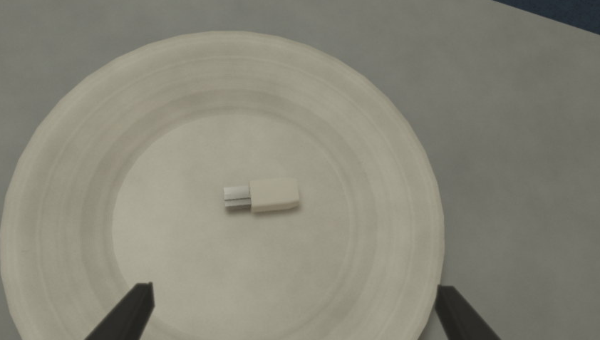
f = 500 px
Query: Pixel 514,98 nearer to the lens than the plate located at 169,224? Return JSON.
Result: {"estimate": false}
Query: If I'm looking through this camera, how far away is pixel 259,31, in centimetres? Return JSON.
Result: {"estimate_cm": 35.1}
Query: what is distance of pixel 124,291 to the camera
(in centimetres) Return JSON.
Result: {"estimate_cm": 26.6}
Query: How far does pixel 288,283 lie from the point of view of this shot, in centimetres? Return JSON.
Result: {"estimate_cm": 27.9}
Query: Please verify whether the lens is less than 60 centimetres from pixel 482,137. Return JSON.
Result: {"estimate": true}
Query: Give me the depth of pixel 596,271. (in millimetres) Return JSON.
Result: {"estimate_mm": 308}
